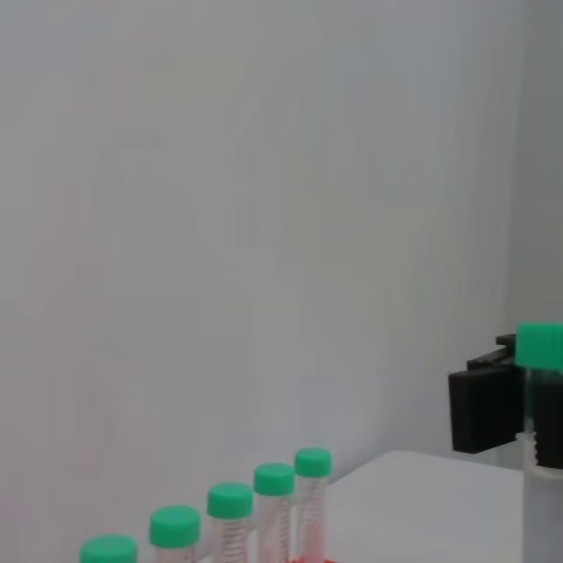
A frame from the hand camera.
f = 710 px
how wide the green cap near [230, 499] is?
0.9 in.
Compare the green cap near [230, 499] with the test tube near [311, 462]: which one is closer to the camera?
a: the test tube
b: the green cap
b: the green cap
